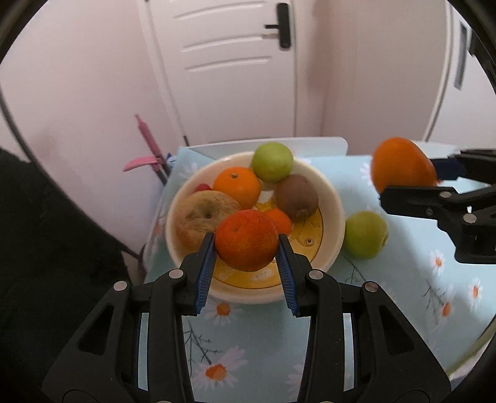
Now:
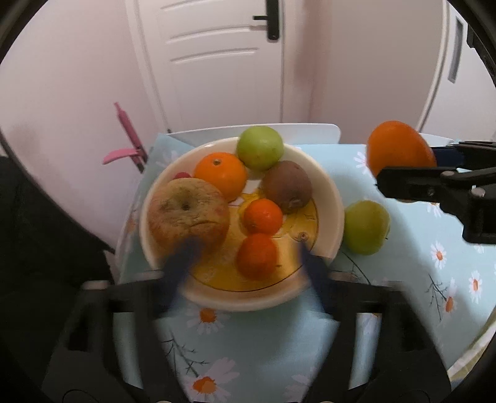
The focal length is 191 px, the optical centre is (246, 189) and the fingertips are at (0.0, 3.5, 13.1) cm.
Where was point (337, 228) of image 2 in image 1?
[338, 235]
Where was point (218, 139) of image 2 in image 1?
[235, 154]
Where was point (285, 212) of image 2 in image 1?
[294, 221]
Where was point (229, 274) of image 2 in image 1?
[243, 274]
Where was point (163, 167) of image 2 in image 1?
[185, 178]
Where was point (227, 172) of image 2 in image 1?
[243, 185]
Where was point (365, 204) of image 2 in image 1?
[366, 214]
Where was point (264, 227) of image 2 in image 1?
[274, 233]
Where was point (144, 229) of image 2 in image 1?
[170, 234]
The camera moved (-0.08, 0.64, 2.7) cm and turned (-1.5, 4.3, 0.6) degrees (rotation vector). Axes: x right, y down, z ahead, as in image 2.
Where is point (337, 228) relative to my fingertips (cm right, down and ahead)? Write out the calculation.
In image 1: (338, 235)
Lens distortion: too large to triangulate
Depth by eye ≈ 15.1 cm
Right of the camera ≈ 7.9 cm
Down from the camera ≈ 3.4 cm
From the fingertips = (right, down, depth) - fingertips = (7.9, 3.4, 15.1) - (0.0, 3.5, 13.1) = (7.9, -0.1, 2.0) cm
Between the fingers? no
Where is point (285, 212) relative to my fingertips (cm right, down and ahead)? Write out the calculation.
In image 1: (294, 221)
Lens distortion: small
With the camera's turn undone = (294, 221) rotated by (1.5, -4.3, -0.6) degrees = (279, 215)
Disparity in x = 279 - 285 = -6 px, too small to triangulate
Depth by eye ≈ 18.4 cm
Right of the camera = (x - centre x) * depth / focal length = (285 - 246) * 18.4 / 191 = 3.8 cm
Down from the camera = (y - centre y) * depth / focal length = (212 - 189) * 18.4 / 191 = 2.2 cm
From the fingertips = (right, down, depth) - fingertips = (3.8, 2.2, 18.4) - (0.0, 3.5, 13.1) = (3.8, -1.3, 5.3) cm
Between the fingers? no
